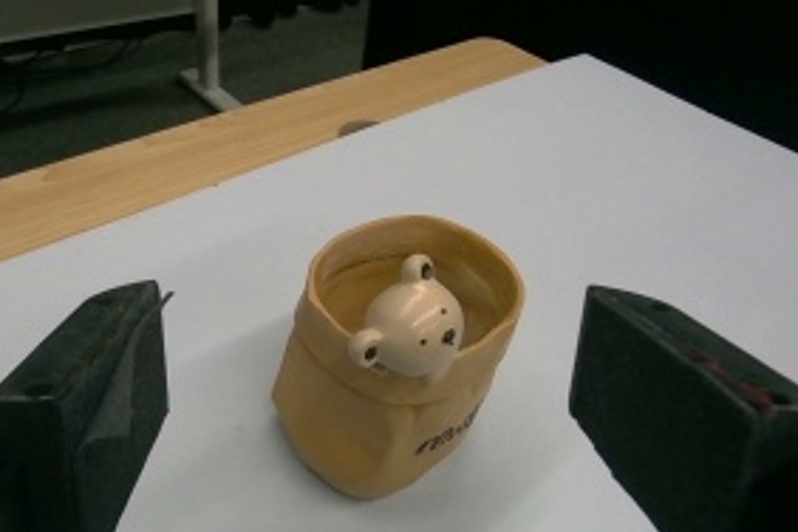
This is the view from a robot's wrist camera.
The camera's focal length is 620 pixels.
Q1. I'm wondering whether the pot is less wide than 30 millimeters. Yes or no?
A1. no

